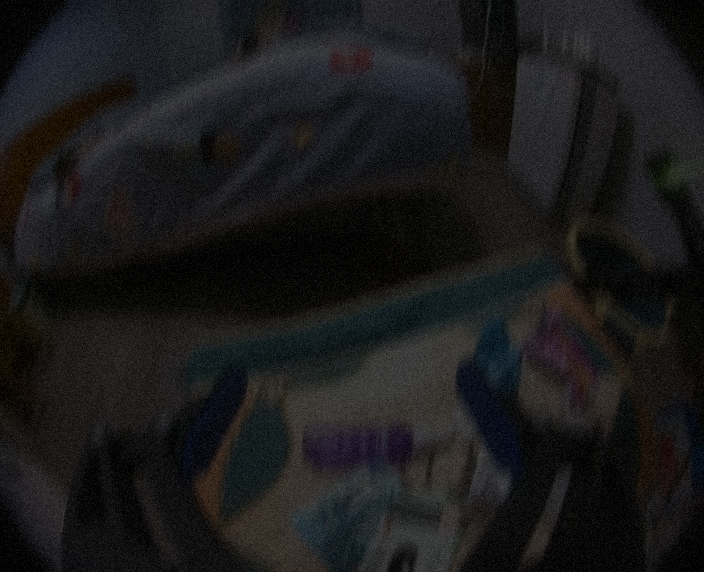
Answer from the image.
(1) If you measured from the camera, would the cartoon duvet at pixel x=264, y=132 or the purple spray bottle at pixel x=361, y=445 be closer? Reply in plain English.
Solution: That's the purple spray bottle.
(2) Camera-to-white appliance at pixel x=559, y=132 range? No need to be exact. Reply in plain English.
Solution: Its depth is about 55cm.
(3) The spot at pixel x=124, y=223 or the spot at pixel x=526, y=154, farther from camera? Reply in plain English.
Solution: That's the spot at pixel x=526, y=154.
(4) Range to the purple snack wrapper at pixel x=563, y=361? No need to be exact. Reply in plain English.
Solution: I'd say 21cm.
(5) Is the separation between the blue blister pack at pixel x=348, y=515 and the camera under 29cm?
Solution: yes
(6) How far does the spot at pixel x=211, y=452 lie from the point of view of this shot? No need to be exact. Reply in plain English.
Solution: 7cm or so.
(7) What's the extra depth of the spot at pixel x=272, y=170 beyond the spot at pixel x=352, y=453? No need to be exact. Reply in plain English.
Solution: The gap is 23cm.
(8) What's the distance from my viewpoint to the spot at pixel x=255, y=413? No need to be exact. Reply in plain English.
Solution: I'd estimate 24cm.
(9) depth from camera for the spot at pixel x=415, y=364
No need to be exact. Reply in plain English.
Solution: Close to 26cm.
